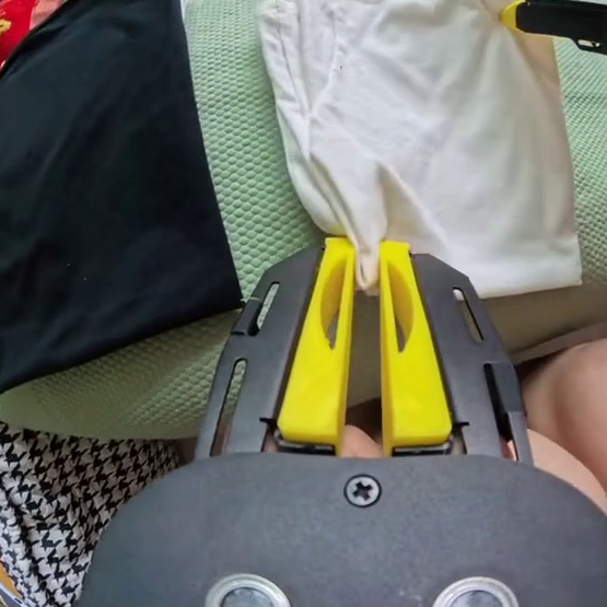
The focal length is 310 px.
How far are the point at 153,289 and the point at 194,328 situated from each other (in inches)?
1.65

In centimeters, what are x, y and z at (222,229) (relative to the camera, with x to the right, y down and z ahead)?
(-5.9, -5.1, 21.4)

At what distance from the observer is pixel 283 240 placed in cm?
22.9

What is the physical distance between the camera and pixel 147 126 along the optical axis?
7.75 inches

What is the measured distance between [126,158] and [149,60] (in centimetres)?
8.5

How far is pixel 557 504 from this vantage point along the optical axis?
0.040m

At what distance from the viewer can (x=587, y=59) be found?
199mm

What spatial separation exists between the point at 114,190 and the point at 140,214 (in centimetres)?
3.0

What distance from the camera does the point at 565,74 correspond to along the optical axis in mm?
205

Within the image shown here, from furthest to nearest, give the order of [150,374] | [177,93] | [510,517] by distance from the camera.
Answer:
[150,374], [177,93], [510,517]

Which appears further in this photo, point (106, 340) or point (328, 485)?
point (106, 340)

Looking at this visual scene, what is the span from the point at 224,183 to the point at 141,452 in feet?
1.719

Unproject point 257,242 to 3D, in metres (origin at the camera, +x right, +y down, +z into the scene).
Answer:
(-0.036, -0.045, 0.230)

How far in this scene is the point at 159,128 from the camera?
198mm

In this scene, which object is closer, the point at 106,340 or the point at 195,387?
the point at 106,340

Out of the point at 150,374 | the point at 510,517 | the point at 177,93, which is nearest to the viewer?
the point at 510,517

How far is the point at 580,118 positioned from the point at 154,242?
1.434 ft

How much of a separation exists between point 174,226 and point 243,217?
5.3cm

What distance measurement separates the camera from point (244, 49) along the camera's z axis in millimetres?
233

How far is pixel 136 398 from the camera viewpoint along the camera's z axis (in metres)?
0.243

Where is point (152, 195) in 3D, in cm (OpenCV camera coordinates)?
(-11.4, -7.4, 20.5)

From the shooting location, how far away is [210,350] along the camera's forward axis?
0.230m

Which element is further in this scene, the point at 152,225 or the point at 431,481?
the point at 152,225
